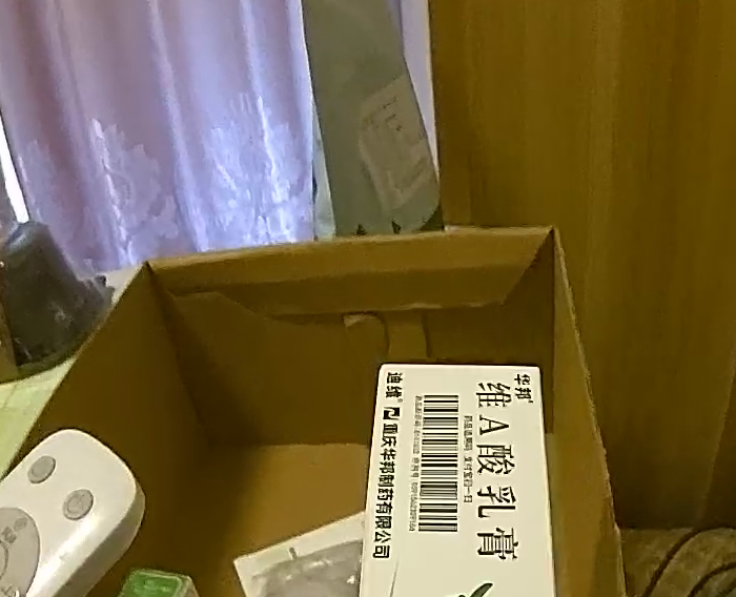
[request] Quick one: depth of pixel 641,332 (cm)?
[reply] The depth of pixel 641,332 is 73.7 centimeters.
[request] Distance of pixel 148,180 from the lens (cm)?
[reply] From the lens, pixel 148,180 is about 153.0 centimeters away.
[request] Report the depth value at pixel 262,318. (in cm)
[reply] In this image, the depth of pixel 262,318 is roughly 40.4 centimeters.
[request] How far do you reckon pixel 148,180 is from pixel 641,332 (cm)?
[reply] The real-world distance between pixel 148,180 and pixel 641,332 is approximately 109.5 centimeters.
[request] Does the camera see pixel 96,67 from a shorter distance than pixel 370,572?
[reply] nope
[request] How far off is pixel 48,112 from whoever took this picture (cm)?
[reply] The camera sees pixel 48,112 at a depth of 146.2 centimeters.
